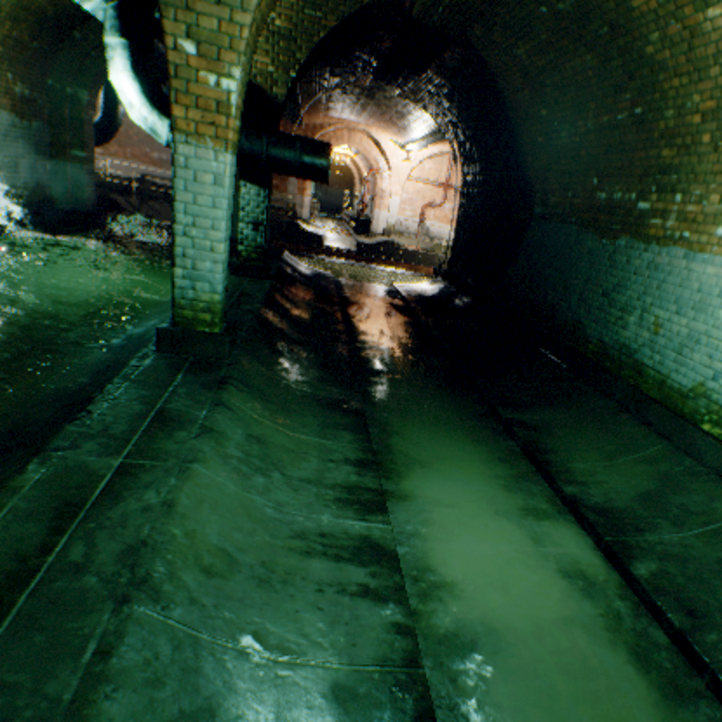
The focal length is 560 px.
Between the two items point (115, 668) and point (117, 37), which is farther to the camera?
point (117, 37)

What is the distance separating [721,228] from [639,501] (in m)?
2.80

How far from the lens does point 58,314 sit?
8.04 metres

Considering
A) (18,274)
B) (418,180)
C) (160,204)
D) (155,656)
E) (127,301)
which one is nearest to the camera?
(155,656)

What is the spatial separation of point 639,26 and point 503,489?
500cm

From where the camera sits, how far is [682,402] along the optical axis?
529 centimetres

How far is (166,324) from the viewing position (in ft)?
18.4

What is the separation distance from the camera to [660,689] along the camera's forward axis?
8.67ft

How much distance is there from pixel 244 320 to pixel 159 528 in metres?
4.61

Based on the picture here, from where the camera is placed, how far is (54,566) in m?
2.48

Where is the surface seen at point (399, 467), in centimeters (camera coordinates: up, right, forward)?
(-97, 36, 491)

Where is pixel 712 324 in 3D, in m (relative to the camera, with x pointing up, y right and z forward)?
(0.36, 3.42, 5.06)

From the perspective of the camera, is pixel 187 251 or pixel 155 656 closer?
pixel 155 656

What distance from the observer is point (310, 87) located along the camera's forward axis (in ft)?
56.5

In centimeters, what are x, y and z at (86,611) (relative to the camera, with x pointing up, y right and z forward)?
(-99, -105, 224)

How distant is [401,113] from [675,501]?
58.5 ft

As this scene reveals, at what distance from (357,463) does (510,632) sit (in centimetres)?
195

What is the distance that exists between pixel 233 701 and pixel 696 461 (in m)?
4.47

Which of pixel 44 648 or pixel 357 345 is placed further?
pixel 357 345

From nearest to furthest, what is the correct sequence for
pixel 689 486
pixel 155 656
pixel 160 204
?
pixel 155 656, pixel 689 486, pixel 160 204

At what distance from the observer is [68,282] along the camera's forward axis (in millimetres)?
9894

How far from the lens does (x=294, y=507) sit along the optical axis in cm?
369

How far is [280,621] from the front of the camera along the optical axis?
8.67 feet
